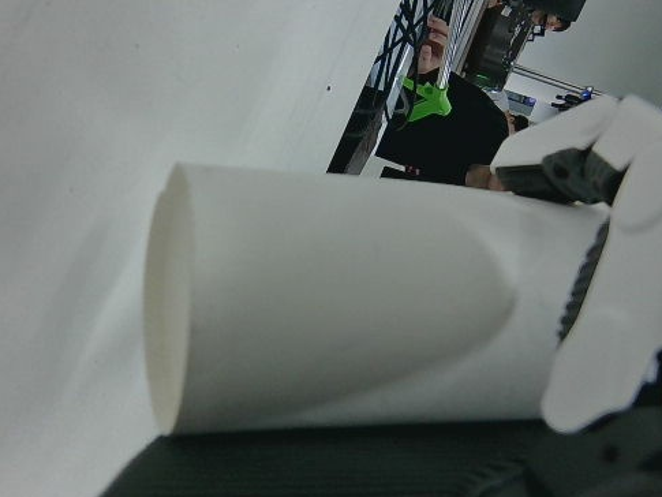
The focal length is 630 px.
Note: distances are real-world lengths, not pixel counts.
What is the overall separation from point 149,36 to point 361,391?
157 mm

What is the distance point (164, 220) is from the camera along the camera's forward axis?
11.5 centimetres

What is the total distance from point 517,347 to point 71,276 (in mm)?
165

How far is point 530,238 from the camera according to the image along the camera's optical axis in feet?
0.374

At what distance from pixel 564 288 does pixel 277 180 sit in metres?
0.054

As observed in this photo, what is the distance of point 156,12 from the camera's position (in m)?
0.209

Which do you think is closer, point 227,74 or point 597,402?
point 597,402

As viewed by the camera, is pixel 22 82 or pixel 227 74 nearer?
pixel 22 82

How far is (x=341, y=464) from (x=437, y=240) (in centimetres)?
4.0

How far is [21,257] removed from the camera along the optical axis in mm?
191

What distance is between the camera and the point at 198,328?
3.69 inches

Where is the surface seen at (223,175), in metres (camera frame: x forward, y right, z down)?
(0.108, -0.018, -0.013)

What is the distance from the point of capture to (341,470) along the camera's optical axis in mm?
89

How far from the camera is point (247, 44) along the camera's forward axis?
0.288 meters

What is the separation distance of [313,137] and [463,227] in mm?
350

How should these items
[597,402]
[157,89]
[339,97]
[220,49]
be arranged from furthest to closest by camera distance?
[339,97] > [220,49] > [157,89] > [597,402]

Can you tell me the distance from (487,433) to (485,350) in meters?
0.017

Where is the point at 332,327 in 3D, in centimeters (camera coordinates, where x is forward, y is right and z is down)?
(9.9, 0.0, 1.2)

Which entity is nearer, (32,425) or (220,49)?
(32,425)

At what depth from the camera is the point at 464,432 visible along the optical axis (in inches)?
4.40

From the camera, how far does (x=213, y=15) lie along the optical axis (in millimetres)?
247

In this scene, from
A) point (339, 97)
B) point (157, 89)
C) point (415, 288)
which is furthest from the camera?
point (339, 97)

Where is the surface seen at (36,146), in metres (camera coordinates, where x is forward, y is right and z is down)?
(0.179, -0.083, -0.029)
